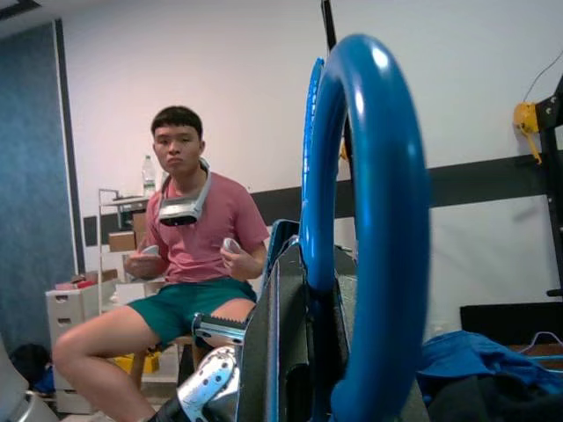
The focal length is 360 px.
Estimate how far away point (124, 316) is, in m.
1.023
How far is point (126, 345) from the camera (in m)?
1.002
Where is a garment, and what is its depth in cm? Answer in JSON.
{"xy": [190, 246], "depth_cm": 118.2}
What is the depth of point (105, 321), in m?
1.011
